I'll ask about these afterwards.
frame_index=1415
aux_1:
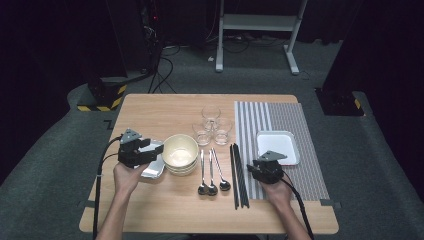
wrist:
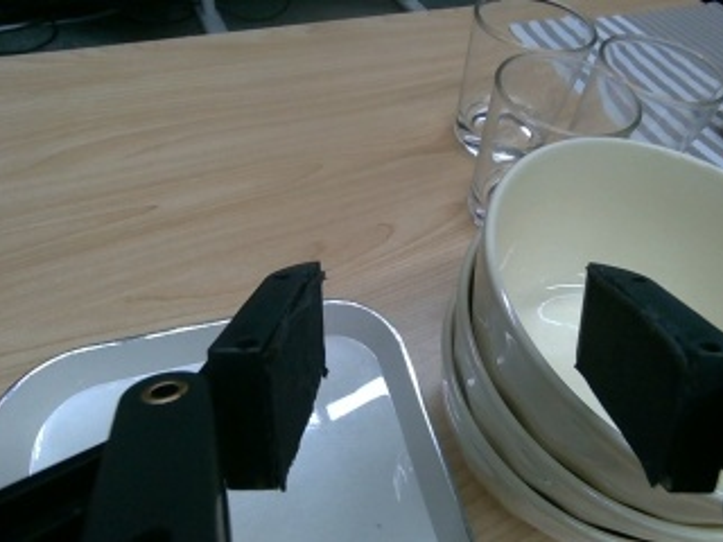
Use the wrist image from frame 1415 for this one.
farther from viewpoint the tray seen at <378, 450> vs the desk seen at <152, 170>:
the desk
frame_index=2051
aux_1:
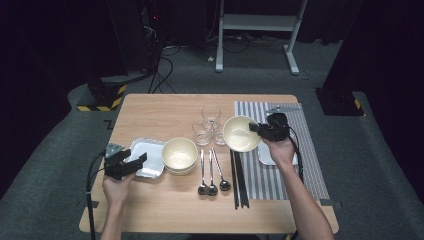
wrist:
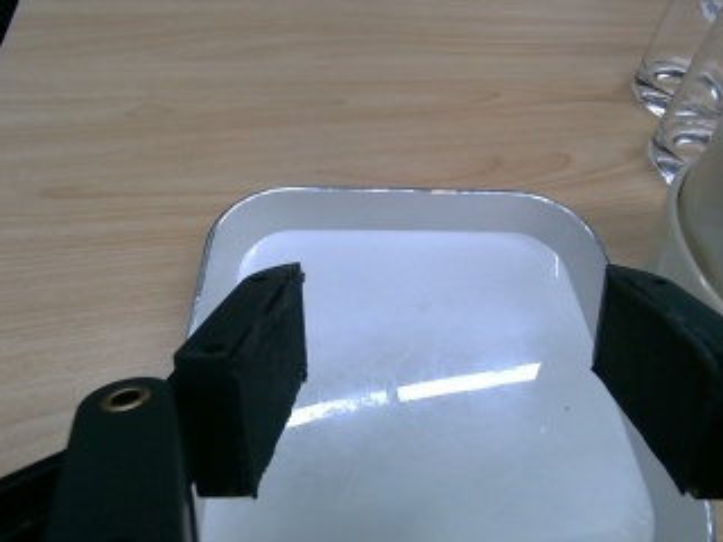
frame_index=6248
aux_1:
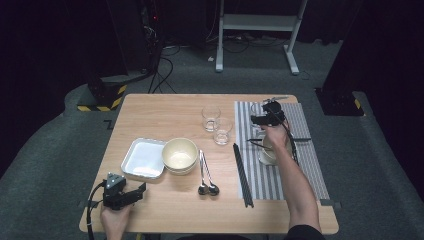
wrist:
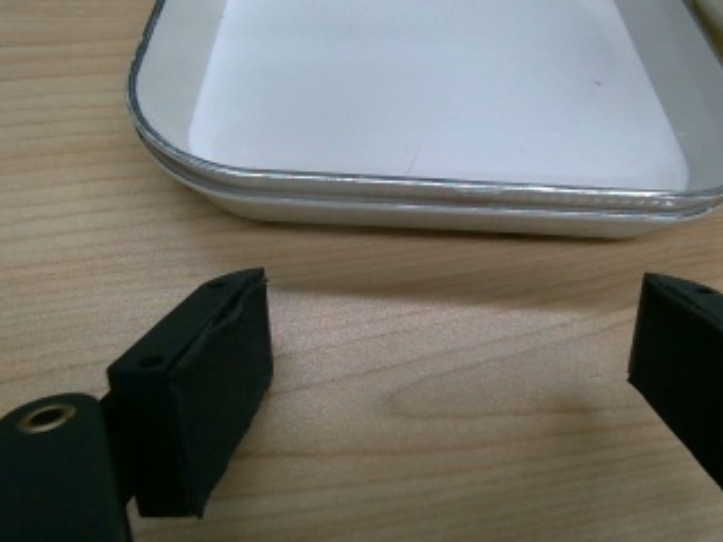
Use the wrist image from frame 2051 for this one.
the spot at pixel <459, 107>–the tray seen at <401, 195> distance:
11.6 cm
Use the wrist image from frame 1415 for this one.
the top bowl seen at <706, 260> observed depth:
17.0 cm
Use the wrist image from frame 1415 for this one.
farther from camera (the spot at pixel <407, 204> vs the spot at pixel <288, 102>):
the spot at pixel <288, 102>
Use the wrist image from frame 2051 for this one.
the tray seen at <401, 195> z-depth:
20.2 cm
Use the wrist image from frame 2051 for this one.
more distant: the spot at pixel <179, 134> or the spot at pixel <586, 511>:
the spot at pixel <179, 134>
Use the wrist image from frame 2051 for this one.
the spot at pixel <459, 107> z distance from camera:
28.8 cm
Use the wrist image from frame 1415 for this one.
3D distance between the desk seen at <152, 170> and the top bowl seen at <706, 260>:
28.6 cm
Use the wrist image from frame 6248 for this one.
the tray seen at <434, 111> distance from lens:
14.0 cm
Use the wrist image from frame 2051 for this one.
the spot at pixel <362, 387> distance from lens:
16.7 cm
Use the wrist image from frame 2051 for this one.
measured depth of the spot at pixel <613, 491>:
14.8 cm
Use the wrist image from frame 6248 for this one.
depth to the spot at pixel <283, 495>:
9.3 cm
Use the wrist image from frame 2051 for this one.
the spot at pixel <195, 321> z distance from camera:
15.7 cm
